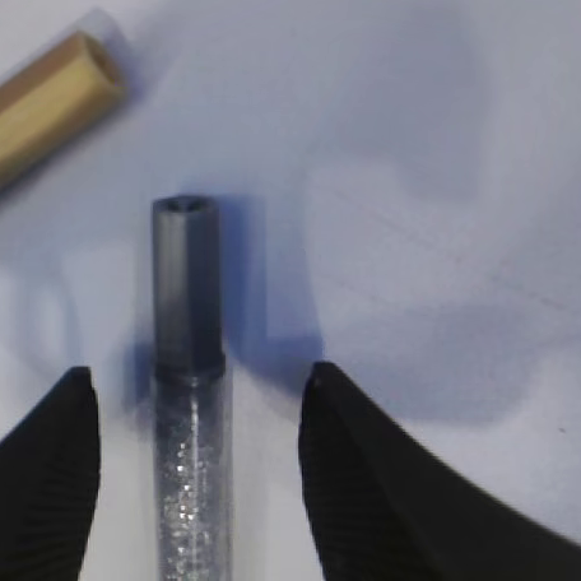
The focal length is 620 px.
**How far is the silver glue pen at (187,353) from the end effector fingertips, in inches? Leave out the unit.**
0.5

